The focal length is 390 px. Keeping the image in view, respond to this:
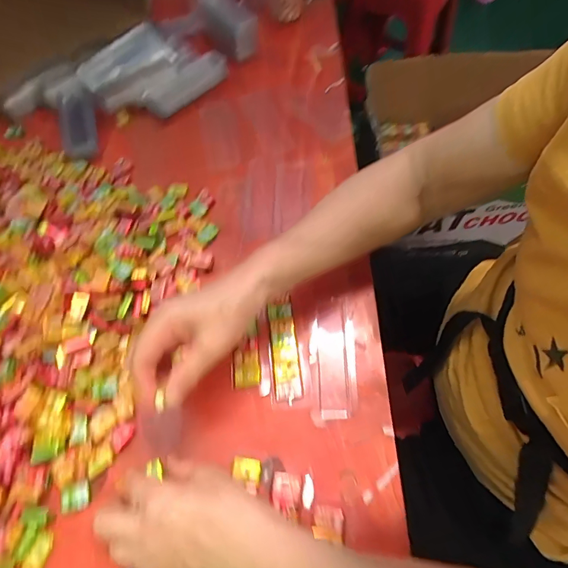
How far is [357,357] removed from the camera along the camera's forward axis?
16.63 inches

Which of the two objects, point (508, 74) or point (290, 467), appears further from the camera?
point (508, 74)

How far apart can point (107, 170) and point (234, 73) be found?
258mm

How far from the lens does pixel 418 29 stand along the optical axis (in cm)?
120.2

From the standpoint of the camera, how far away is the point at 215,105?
622 mm

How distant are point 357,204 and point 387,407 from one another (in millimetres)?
204

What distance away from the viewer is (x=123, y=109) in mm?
591

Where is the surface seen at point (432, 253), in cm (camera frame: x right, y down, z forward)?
(30.3, -6.2, 80.5)

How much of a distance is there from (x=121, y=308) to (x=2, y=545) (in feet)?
0.746

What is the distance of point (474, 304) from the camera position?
0.451 m

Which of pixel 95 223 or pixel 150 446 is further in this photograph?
pixel 95 223

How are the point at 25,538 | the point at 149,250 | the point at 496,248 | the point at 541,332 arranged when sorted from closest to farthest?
the point at 541,332, the point at 25,538, the point at 149,250, the point at 496,248

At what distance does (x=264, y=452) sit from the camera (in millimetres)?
380

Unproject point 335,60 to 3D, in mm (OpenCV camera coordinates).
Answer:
(85, -371, 655)

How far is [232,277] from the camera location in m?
0.345

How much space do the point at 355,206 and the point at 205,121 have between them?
1.244 feet

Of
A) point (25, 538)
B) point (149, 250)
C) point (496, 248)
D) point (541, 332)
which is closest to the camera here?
point (541, 332)

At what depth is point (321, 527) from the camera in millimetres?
342

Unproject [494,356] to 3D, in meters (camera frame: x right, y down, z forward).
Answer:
(0.203, 0.070, 0.380)

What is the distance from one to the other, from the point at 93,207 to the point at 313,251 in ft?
1.015

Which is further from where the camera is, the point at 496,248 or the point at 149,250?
the point at 496,248

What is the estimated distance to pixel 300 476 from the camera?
0.362m

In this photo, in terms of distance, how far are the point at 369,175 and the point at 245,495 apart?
30.9 cm
